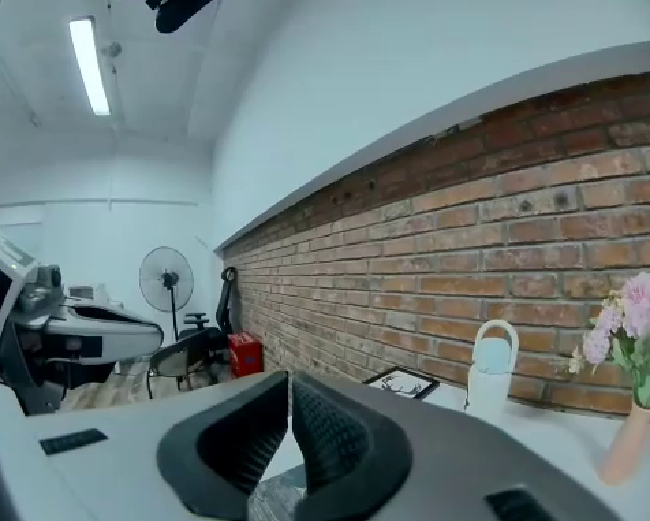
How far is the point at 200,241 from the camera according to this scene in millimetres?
2581

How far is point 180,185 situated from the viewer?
2462 millimetres

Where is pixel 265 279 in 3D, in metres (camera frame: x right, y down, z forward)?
(-0.433, 0.139, 1.461)

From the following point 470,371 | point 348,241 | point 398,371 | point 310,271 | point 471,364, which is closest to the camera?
point 470,371

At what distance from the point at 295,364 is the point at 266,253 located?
0.786 m

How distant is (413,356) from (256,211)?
112.4cm

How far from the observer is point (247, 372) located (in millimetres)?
1447

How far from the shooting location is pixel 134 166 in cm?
204.0

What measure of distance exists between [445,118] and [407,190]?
237 mm

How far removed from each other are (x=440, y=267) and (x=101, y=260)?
331.3 cm

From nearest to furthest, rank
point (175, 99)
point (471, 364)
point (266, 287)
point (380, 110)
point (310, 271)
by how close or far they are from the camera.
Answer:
point (471, 364), point (380, 110), point (310, 271), point (266, 287), point (175, 99)

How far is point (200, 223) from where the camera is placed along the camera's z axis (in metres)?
2.602

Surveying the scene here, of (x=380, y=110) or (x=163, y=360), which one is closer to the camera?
(x=380, y=110)

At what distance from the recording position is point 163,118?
1987mm

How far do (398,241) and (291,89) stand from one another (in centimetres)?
92.8

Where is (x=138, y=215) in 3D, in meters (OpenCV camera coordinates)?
(-2.450, -0.646, 2.072)

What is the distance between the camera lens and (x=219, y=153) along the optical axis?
2336 millimetres

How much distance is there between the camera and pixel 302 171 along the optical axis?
0.822m

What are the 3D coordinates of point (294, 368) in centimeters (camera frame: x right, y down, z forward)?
(-17.1, 64.4, 112.7)

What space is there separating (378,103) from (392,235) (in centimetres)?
40.0

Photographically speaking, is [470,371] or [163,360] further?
[163,360]

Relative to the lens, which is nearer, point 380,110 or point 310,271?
point 380,110

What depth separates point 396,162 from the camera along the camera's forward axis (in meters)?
0.646
